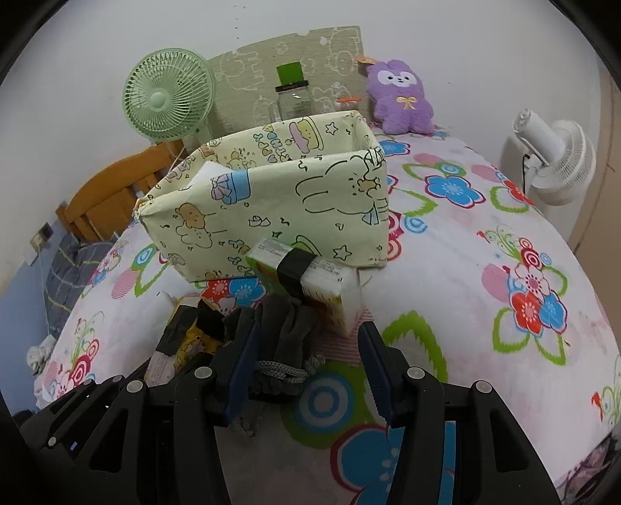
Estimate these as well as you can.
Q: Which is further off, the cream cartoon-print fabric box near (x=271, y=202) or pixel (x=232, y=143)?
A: pixel (x=232, y=143)
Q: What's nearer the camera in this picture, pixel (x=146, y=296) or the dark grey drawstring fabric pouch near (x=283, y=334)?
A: the dark grey drawstring fabric pouch near (x=283, y=334)
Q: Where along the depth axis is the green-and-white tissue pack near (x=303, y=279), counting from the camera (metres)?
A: 0.128 metres
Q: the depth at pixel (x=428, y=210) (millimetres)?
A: 226 millimetres
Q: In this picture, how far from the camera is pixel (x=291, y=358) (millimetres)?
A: 117 millimetres
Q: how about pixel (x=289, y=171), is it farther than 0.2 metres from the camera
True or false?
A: false
